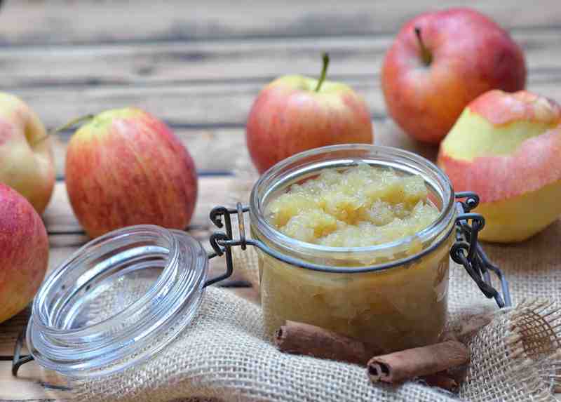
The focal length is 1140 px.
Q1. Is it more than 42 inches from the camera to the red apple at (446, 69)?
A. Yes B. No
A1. B

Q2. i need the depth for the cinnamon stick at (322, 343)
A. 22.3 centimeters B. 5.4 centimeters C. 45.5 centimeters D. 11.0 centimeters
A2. C

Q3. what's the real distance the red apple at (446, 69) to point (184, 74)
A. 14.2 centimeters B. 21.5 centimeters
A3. B

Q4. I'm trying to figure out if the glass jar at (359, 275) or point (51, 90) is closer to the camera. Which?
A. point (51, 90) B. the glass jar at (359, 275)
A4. B

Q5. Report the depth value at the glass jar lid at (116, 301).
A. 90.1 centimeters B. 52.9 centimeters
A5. B

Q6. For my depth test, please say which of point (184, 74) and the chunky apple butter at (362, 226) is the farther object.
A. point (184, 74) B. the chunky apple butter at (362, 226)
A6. A

